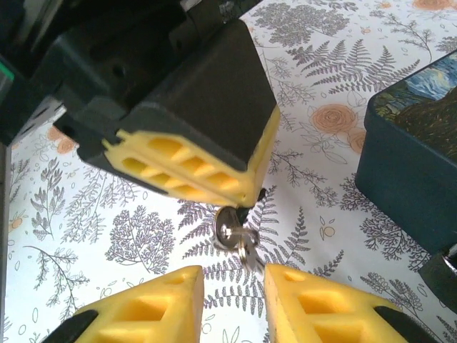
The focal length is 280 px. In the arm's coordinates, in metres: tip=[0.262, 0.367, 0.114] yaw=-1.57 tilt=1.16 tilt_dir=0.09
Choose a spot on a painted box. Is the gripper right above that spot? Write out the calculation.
Painted box: at (407, 171)
Where the gripper would land: (267, 335)
Error right in the picture ≈ 0.090 m
Error up in the picture ≈ 0.063 m
Picture right, in the arm's axes = (cos(yaw), sin(yaw)) = (cos(-1.57), sin(-1.57)) = (0.001, -1.000)
Picture up, in the arm's axes = (-sin(yaw), cos(yaw)) = (1.000, 0.001)
Move = error right × picture right + error up × picture up = 0.090 × (0.001, -1.000) + 0.063 × (1.000, 0.001) = (0.063, -0.090) m
Goal = tip + move = (0.262, 0.367) + (0.063, -0.090) = (0.325, 0.277) m
Length of the move = √(0.063² + (-0.090)²) = 0.110 m
Lined up (within 0.02 m)? 0.110 ≥ 0.02, so no
